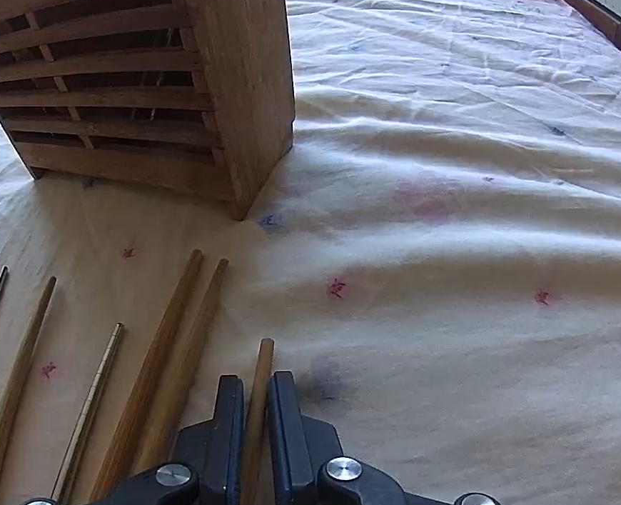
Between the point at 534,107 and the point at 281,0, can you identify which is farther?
the point at 534,107

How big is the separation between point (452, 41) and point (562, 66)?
0.08m

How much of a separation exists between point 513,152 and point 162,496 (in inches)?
7.68

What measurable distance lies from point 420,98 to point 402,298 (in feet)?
0.42

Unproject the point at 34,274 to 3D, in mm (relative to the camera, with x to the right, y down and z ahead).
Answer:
(-115, 8, 158)

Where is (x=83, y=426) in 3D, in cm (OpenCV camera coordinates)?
(-6.8, 5.3, 11.3)

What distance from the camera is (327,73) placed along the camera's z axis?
0.807 ft

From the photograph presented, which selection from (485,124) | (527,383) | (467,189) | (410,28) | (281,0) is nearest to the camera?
(527,383)

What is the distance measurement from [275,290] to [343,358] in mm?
34

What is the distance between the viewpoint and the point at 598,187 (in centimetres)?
17.2

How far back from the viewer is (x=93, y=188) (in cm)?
19.2

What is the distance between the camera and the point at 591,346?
0.12 meters

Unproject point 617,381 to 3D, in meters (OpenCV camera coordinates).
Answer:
(0.103, 0.040, 0.114)

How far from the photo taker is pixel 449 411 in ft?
0.38

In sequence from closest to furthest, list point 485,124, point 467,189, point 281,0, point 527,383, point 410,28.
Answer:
point 527,383
point 281,0
point 467,189
point 485,124
point 410,28

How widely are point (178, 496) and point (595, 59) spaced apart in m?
0.37

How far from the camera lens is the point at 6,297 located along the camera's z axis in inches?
5.94

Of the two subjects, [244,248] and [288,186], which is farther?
[288,186]

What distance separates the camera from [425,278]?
147 millimetres

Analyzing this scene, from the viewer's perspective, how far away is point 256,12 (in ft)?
0.45

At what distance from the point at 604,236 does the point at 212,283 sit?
0.16 m

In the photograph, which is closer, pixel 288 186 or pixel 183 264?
pixel 183 264

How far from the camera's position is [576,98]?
0.739 feet
